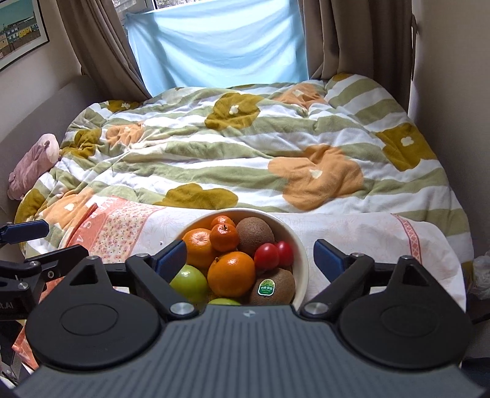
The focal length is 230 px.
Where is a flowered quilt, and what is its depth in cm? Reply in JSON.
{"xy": [334, 147], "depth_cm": 70.4}
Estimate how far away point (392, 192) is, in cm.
54.7
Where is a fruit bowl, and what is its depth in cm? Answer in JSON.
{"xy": [281, 231], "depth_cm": 30.6}
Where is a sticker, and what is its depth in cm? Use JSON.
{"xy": [266, 288], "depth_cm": 23.7}
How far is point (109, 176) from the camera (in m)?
0.879
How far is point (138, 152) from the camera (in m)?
0.887
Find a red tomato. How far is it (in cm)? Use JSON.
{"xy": [266, 259], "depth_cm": 25.7}
